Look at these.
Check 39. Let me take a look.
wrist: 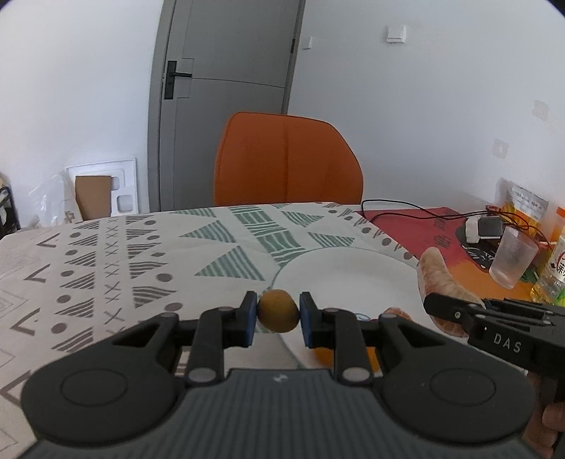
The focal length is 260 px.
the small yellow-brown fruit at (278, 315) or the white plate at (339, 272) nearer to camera the small yellow-brown fruit
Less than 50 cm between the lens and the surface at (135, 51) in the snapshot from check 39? no
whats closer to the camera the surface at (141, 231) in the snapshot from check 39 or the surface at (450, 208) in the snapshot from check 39 the surface at (141, 231) in the snapshot from check 39
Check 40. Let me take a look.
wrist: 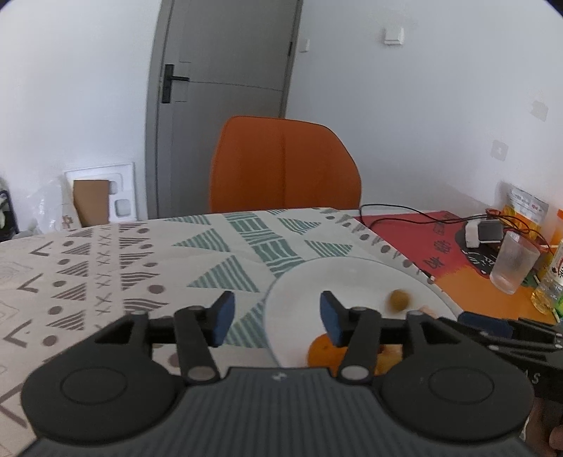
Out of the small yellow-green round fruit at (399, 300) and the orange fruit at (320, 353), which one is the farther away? the small yellow-green round fruit
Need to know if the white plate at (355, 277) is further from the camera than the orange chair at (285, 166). no
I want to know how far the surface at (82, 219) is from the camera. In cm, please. approx. 123.0 cm
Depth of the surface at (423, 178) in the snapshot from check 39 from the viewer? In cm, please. approx. 84.1 cm
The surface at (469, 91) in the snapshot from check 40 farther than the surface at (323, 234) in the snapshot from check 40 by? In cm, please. approx. 15.2 cm
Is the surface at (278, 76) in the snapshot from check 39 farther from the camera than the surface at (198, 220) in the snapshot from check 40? yes
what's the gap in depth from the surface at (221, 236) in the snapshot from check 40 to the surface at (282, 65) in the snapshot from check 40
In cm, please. approx. 105.9 cm
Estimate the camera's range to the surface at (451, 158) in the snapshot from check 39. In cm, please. approx. 71.8 cm
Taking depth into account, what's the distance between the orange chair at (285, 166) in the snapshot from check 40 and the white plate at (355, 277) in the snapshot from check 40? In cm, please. approx. 52.7 cm
